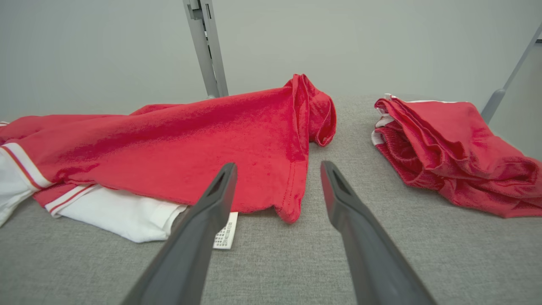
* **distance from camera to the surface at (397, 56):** 62.0 centimetres
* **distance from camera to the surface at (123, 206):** 19.1 centimetres
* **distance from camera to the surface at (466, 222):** 17.6 centimetres
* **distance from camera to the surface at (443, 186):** 18.3 centimetres
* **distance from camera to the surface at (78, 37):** 60.8 centimetres
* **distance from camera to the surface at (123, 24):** 58.8 centimetres
